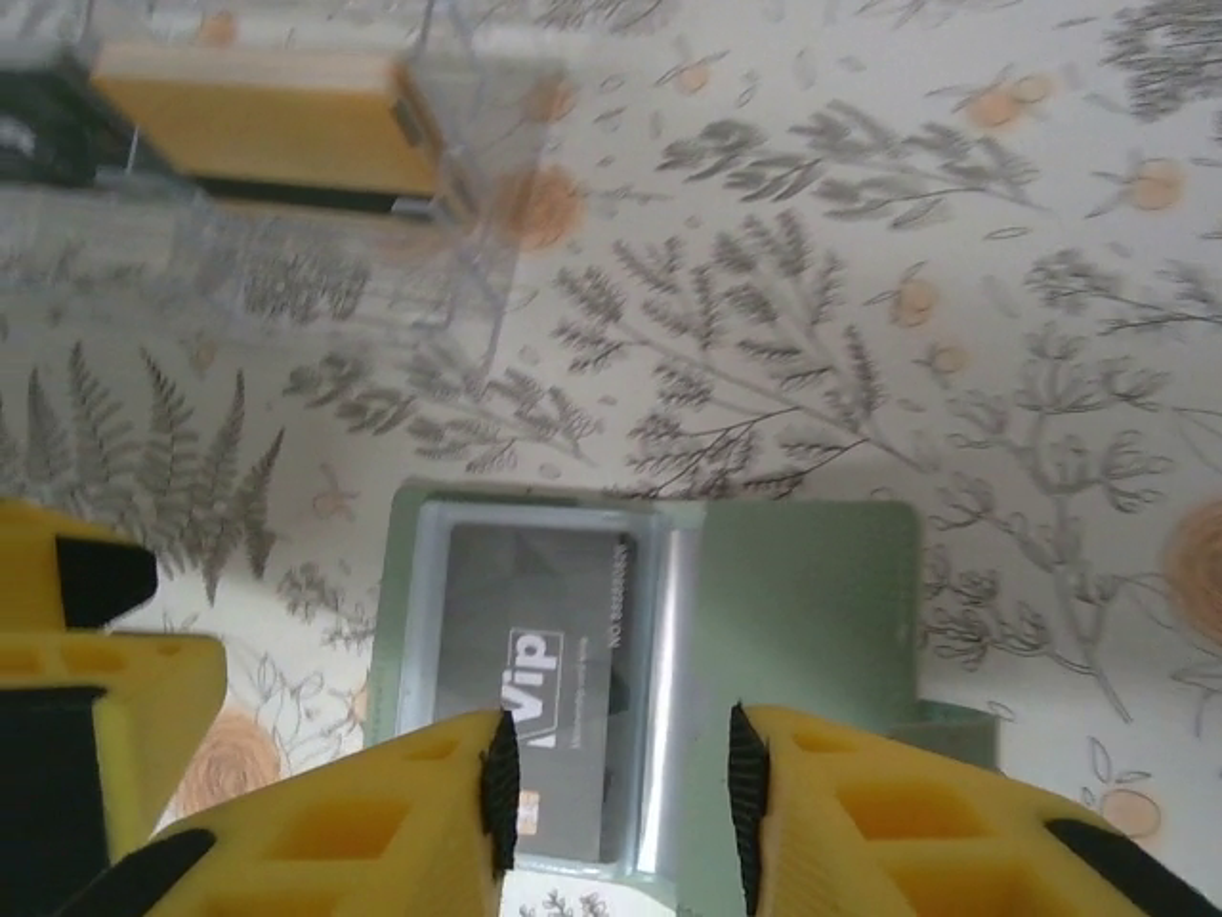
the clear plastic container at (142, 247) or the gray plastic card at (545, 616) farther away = clear plastic container
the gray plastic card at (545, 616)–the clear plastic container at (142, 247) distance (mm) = 205
